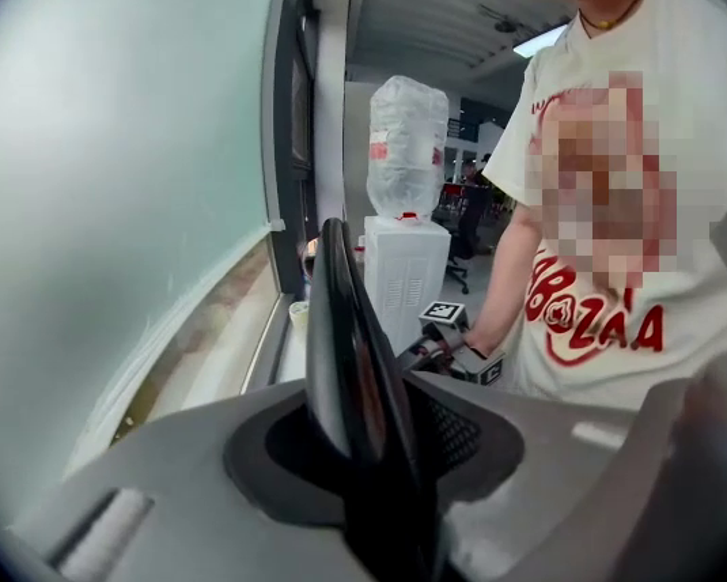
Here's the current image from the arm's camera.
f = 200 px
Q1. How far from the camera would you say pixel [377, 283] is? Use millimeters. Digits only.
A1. 727

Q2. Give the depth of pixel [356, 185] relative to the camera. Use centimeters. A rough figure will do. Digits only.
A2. 166

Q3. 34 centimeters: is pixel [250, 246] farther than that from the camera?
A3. Yes.

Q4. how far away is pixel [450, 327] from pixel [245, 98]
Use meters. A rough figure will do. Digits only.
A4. 0.90

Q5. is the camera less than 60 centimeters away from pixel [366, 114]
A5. No.

